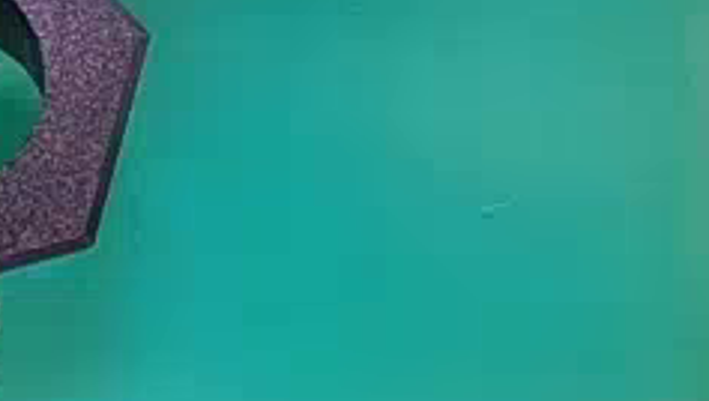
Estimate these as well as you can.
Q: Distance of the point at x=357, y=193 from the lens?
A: Roughly 36.9 centimeters
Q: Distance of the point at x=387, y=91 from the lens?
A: Roughly 38.2 centimeters
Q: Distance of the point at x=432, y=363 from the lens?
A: Roughly 38.6 centimeters
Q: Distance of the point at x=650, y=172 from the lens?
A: Roughly 49.3 centimeters
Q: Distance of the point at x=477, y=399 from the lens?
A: Roughly 40.1 centimeters
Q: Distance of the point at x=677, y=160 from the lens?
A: Roughly 51.2 centimeters
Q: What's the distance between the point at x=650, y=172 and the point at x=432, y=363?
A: Roughly 22.5 centimeters
